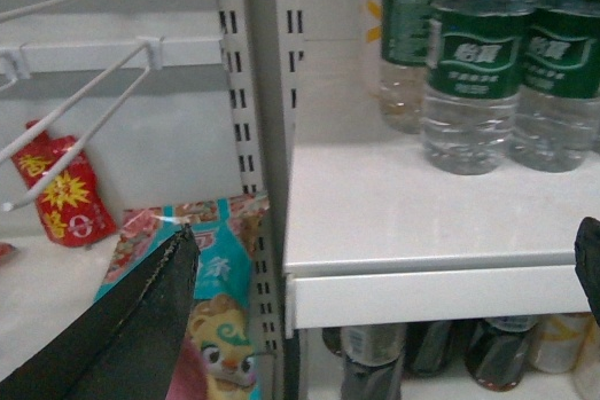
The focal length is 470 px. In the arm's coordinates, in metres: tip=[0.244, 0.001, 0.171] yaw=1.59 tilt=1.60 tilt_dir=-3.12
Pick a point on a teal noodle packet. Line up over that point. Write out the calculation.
Teal noodle packet: at (215, 375)
Where the gripper would land: below the picture
Error right in the picture ~ -0.125 m
Error up in the picture ~ 0.187 m
Picture right, in the arm's axes = (cos(yaw), sin(yaw)) = (cos(1.59), sin(1.59)) = (-0.019, 1.000)
Picture up, in the arm's axes = (-sin(yaw), cos(yaw)) = (-1.000, -0.019)
Move = error right * picture right + error up * picture up = -0.125 * (-0.019, 1.000) + 0.187 * (-1.000, -0.019) = (-0.185, -0.129) m
Goal = tip + move = (0.244, 0.001) + (-0.185, -0.129) = (0.059, -0.128) m
Length of the move = sqrt((-0.185)**2 + (-0.129)**2) = 0.226 m
Lined up before moving (within 0.02 m)? 0.226 >= 0.02, so no
